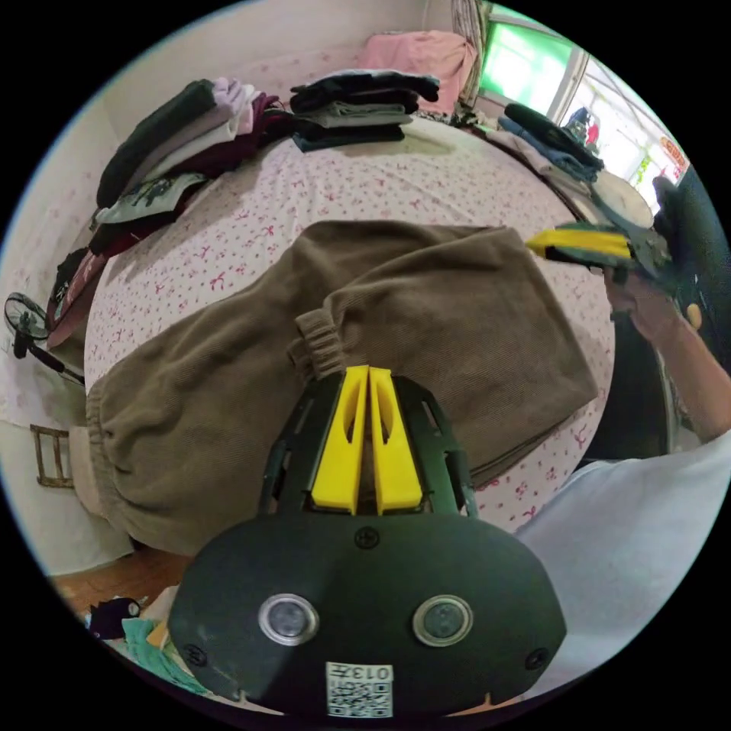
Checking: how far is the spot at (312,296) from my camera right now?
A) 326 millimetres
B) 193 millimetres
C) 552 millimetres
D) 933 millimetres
B
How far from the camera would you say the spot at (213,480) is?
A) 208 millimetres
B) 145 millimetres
B
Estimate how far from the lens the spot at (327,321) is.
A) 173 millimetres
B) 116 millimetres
A
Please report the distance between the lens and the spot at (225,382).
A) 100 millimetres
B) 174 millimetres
B
